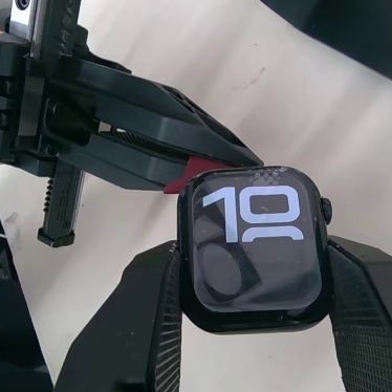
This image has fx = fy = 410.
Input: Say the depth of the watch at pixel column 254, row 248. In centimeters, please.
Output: roughly 9 cm
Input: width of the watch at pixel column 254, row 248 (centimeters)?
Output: roughly 3 cm
